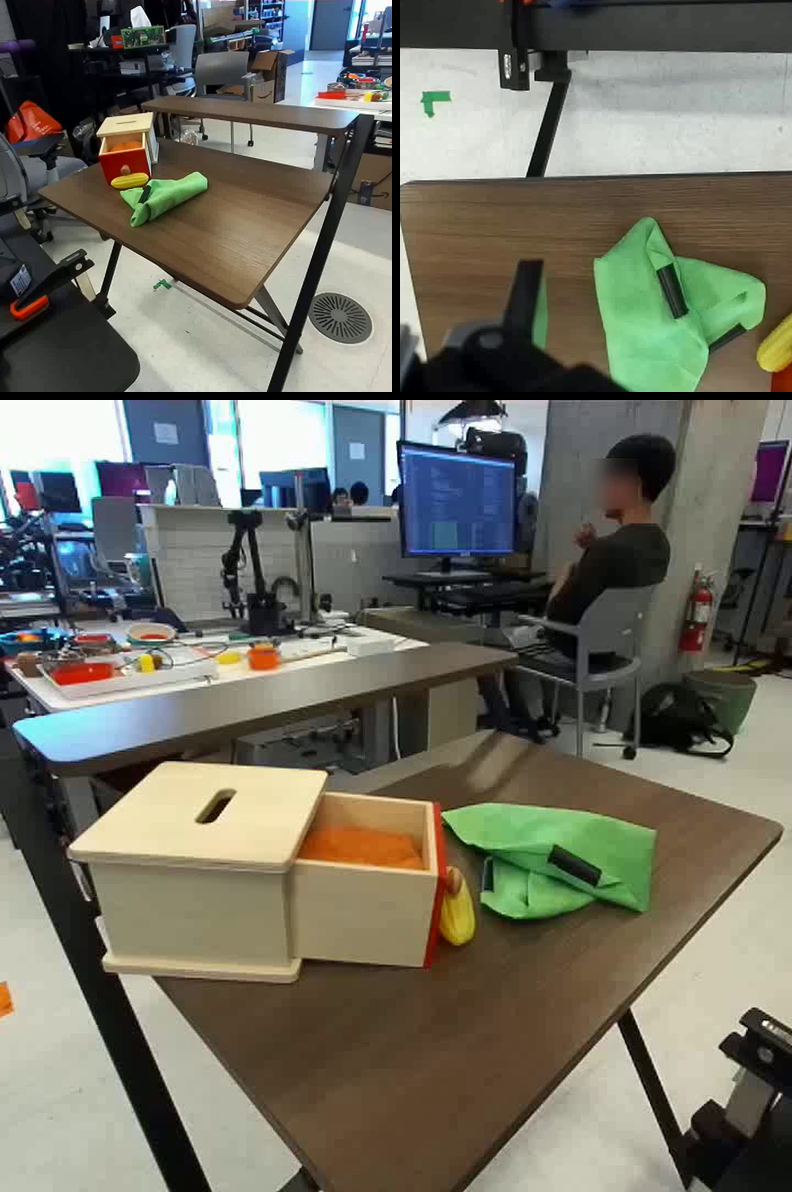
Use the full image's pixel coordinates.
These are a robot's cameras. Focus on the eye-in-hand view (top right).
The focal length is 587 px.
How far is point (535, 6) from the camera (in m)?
0.545
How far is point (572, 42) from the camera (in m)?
0.549
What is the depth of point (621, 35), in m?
0.536
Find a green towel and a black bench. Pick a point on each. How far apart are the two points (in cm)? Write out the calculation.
Green towel: pixel (649, 326), depth: about 57.2 cm
Black bench: pixel (688, 28), depth: about 52.0 cm
Offset in the image plane: about 27.5 cm
Depth offset = 57.2 - 52.0 = 5.2 cm
Distance = sqrt(offset in the image plane^2 + depth offset^2) = sqrt(27.5^2 + 5.2^2) = 28.0 cm
